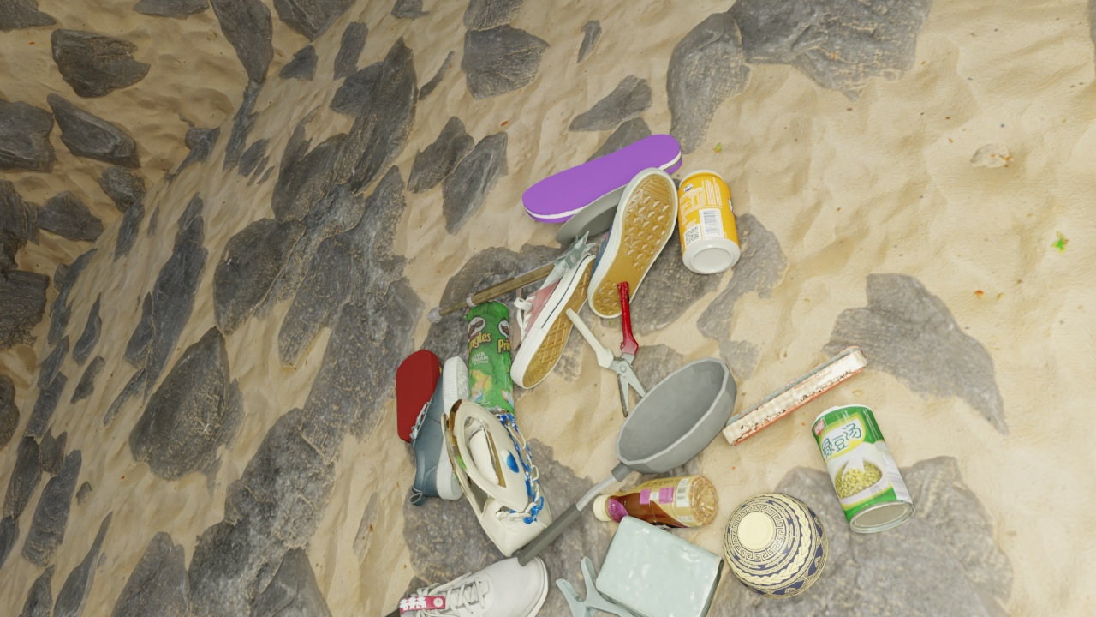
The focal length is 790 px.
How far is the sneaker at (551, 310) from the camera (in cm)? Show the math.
Edge pixels: (589, 251), (528, 388)
Physical size parallel to the image plane ≈ 23.3 cm
Size in the image = √((589 − 528)² + (388 − 251)²) = 150 px
Distance from the camera = focal length × physical size ÷ size in the image = 790 × 23.3 ÷ 150 = 122.7 cm
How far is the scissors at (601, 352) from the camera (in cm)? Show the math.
Edge pixels: (571, 309), (626, 416)
Physical size parallel to the image plane ≈ 17.1 cm
Size in the image = √((626 − 571)² + (416 − 309)²) = 120 px
Distance from the camera = focal length × physical size ÷ size in the image = 790 × 17.1 ÷ 120 = 112.6 cm
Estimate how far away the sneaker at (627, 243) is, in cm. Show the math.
Edge pixels: (663, 171), (603, 318)
Physical size parallel to the image plane ≈ 23.6 cm
Size in the image = √((663 − 603)² + (318 − 171)²) = 159 px
Distance from the camera = focal length × physical size ÷ size in the image = 790 × 23.6 ÷ 159 = 117.3 cm
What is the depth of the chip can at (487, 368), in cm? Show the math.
Edge pixels: (496, 301), (502, 421)
Physical size parallel to the image plane ≈ 19.2 cm
Size in the image = √((502 − 496)² + (421 − 301)²) = 120 px
Distance from the camera = focal length × physical size ÷ size in the image = 790 × 19.2 ÷ 120 = 126.4 cm
